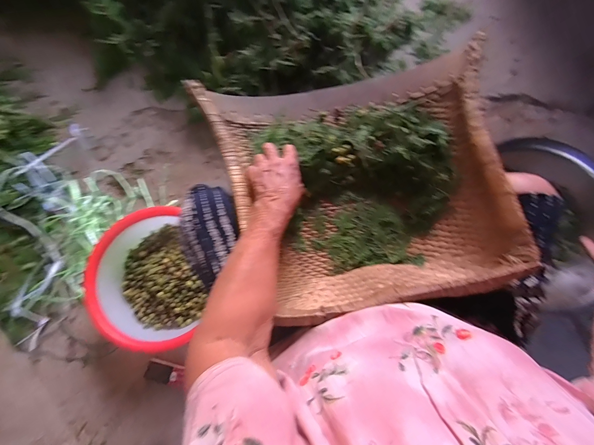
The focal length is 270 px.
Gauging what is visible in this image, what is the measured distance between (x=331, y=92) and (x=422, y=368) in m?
0.495

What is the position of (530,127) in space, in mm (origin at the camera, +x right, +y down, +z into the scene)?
(776, -317, 882)

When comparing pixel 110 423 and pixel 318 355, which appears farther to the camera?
pixel 110 423

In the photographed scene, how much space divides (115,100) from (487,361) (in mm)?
1164

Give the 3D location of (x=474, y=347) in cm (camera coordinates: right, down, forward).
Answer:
(17.9, 12.6, 26.6)

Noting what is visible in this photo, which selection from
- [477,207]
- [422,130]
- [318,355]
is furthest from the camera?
[422,130]

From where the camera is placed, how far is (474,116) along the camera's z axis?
42.8cm

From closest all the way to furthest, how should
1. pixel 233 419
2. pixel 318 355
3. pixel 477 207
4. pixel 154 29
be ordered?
pixel 233 419, pixel 318 355, pixel 477 207, pixel 154 29

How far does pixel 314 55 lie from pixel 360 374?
88.1 centimetres

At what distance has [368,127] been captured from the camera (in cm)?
48.6

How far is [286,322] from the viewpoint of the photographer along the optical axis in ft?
1.110

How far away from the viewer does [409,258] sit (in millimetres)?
472

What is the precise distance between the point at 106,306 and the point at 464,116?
2.955ft

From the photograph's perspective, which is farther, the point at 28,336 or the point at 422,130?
the point at 28,336

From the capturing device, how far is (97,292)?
0.686 meters

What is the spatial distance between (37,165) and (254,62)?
683mm

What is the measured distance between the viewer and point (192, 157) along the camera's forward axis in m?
0.880

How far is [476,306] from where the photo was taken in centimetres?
39.1

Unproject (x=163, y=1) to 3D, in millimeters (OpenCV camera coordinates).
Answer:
(-409, -678, 814)

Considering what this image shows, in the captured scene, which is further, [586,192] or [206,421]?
[586,192]

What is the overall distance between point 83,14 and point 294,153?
98.0 centimetres

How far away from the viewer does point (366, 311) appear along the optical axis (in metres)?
0.332

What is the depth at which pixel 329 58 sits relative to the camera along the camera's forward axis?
831 millimetres
